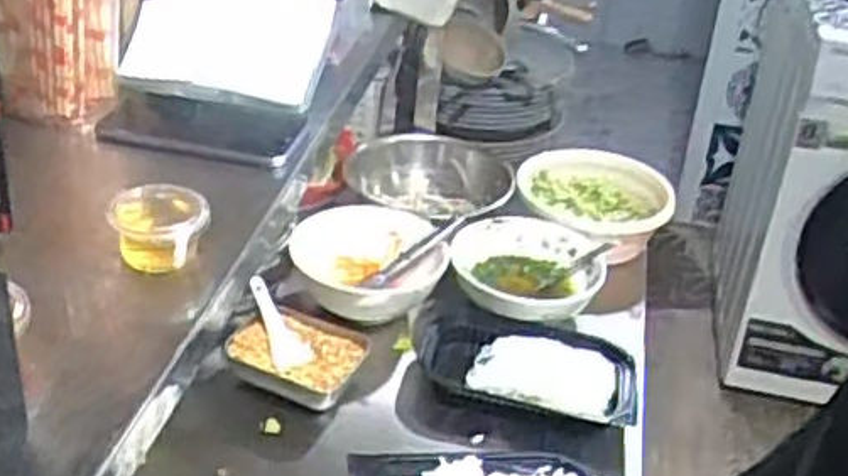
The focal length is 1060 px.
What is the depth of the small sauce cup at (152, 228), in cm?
64.1
